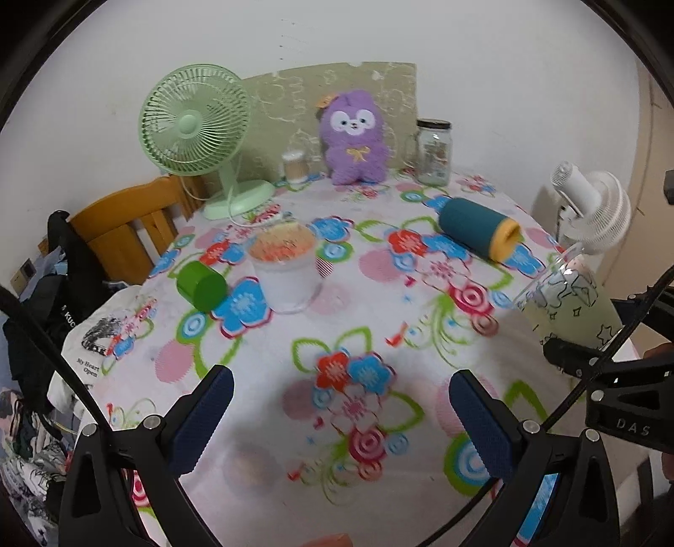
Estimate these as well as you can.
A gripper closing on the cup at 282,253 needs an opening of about 5.8 centimeters.
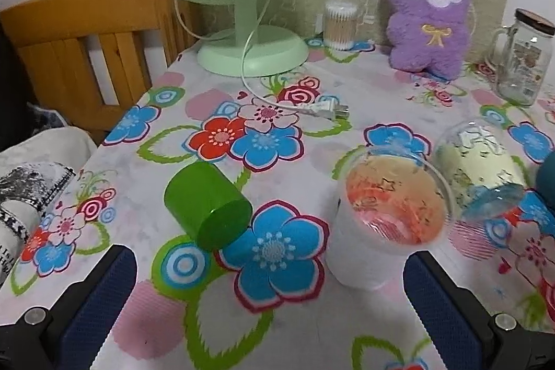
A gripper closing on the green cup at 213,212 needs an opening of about 6.5 centimeters.
